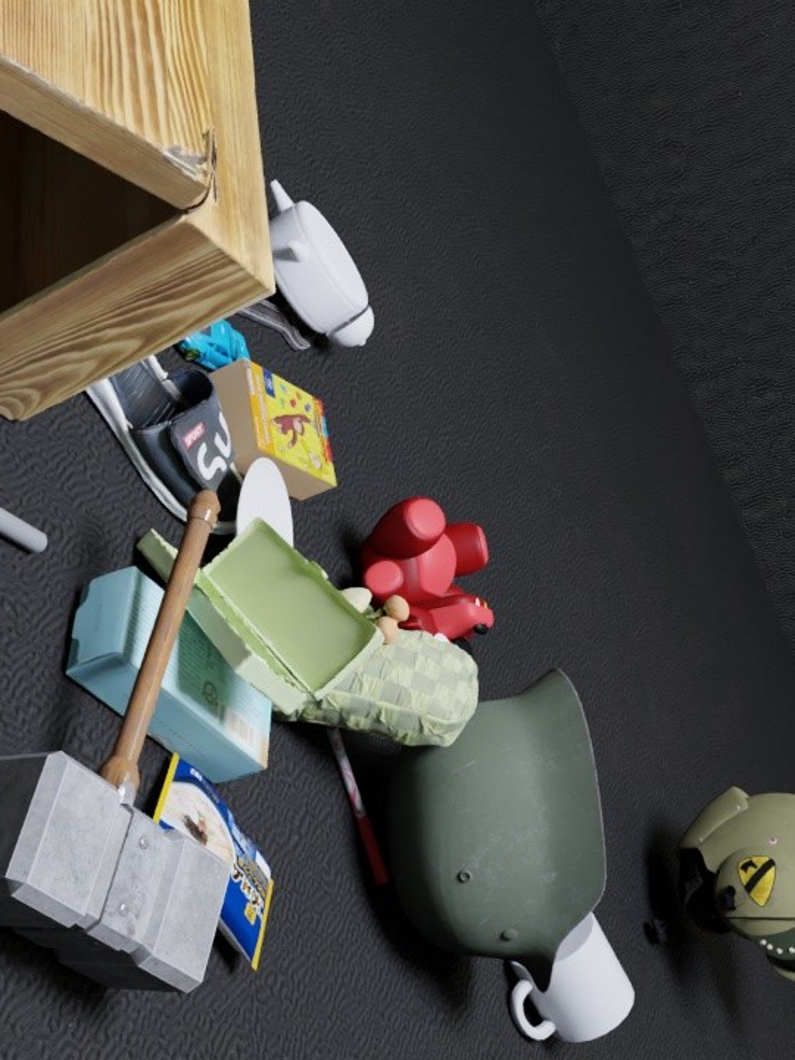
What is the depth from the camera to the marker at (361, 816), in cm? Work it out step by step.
Opposite edges: (331, 728), (383, 885)
Actual span across the view ≈ 14.1 cm
Span in pixels = √((383 − 331)² + (885 − 728)²) = 165 px
Focal length ≈ 1350 px
Depth = focal length × actual span / span in pixels = 1350 × 14.1 / 165 = 115.4 cm
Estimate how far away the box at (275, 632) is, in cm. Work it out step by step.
Opposite edges: (150, 530), (321, 699)
Actual span across the view ≈ 17.2 cm
Span in pixels = √((321 − 150)² + (699 − 530)²) = 240 px
Depth = focal length × actual span / span in pixels = 1350 × 17.2 / 240 = 96.8 cm
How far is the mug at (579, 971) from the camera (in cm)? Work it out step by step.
Opposite edges: (512, 1020), (620, 963)
Actual span across the view ≈ 11.7 cm
Span in pixels = √((620 − 512)² + (1020 − 963)²) = 122 px
Depth = focal length × actual span / span in pixels = 1350 × 11.7 / 122 = 129.5 cm
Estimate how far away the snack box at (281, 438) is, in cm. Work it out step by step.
Opposite edges: (256, 362), (299, 500)
Actual span across the view ≈ 12.9 cm
Span in pixels = √((299 − 256)² + (500 − 362)²) = 145 px
Depth = focal length × actual span / span in pixels = 1350 × 12.9 / 145 = 120.1 cm
